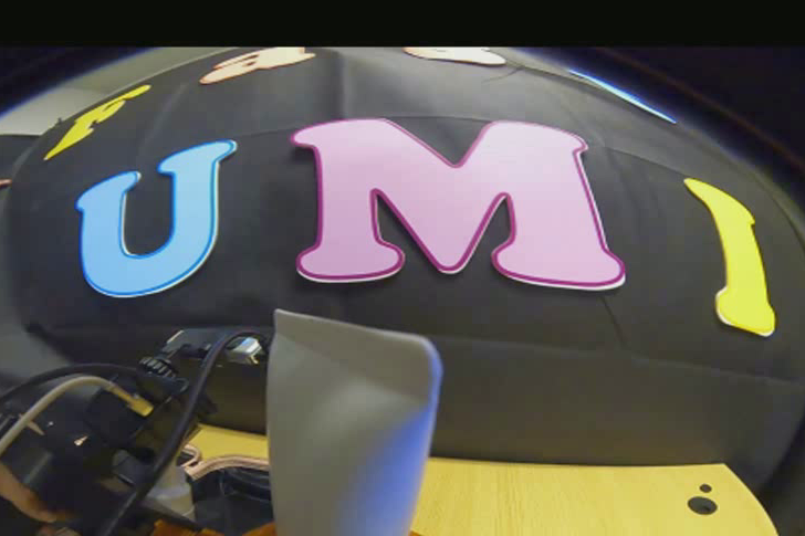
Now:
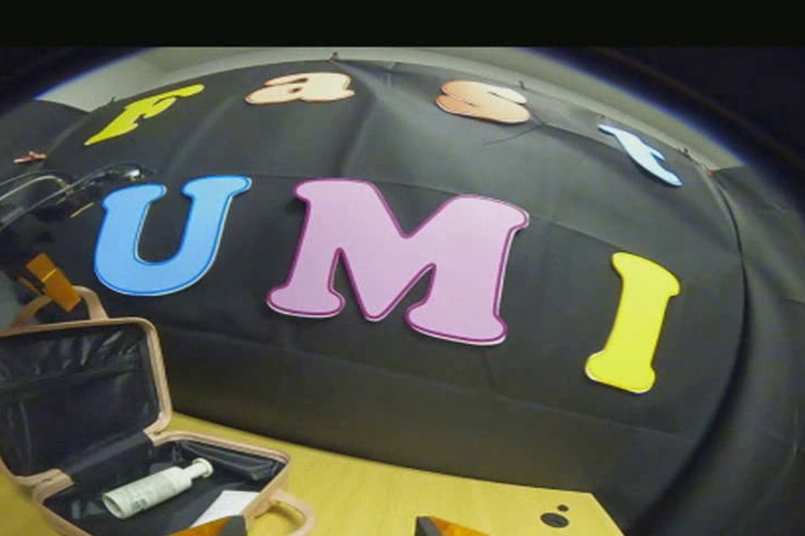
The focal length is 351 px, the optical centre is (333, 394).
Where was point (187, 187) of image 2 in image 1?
[163, 165]
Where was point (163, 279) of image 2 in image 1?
[163, 269]
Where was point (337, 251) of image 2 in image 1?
[373, 193]
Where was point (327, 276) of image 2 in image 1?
[370, 225]
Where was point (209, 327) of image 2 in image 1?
[231, 319]
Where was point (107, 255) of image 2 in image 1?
[94, 259]
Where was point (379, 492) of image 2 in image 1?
[496, 497]
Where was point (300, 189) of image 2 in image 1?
[298, 137]
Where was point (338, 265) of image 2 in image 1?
[381, 209]
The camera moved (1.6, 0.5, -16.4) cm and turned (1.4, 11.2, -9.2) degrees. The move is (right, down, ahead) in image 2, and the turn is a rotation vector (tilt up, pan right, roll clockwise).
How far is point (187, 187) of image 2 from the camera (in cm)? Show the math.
Same point in image 1: (163, 165)
Lens distortion: too large to triangulate
Depth by eye ≈ 49.4 cm
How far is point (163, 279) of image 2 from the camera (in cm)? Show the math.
Same point in image 1: (163, 269)
Lens distortion: too large to triangulate
Depth by eye ≈ 56.2 cm
